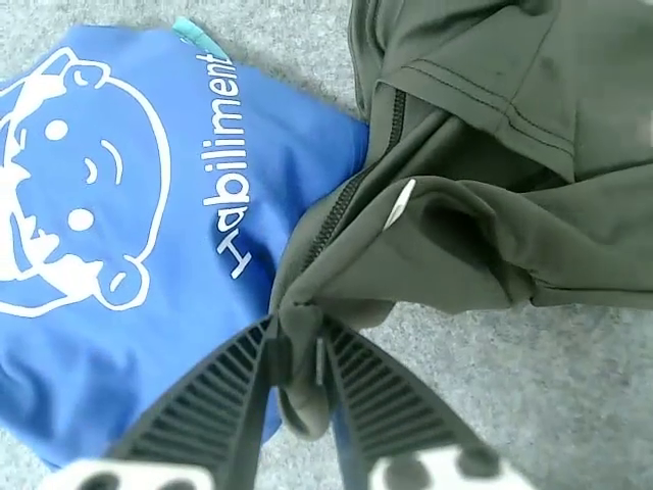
1. Find the real distance, not the image one, between the spot at pixel (91, 87) and the blue shirt at (123, 204). In centimeters, please.
Roughly 5.9 cm.
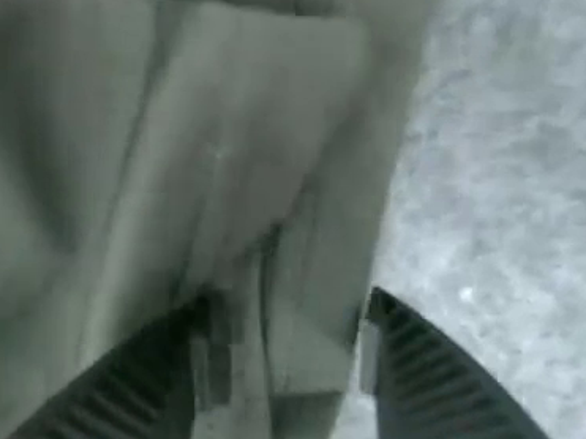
2. Find the real distance, not the image one, between the spot at pixel (518, 261) and the olive shirt at (51, 130). In centimeters, please.
Roughly 8.1 cm.
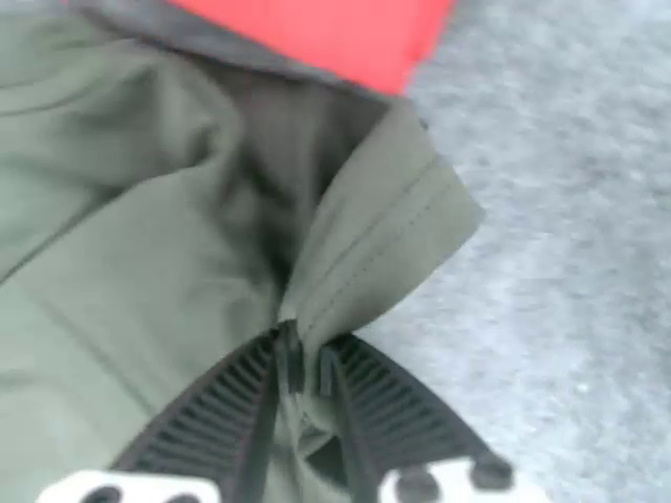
3. Find the real distance, not the image one, between the dark olive-green cotton shirt at (158, 253) and the spot at pixel (541, 275). In centimeters, please.
Roughly 12.4 cm.
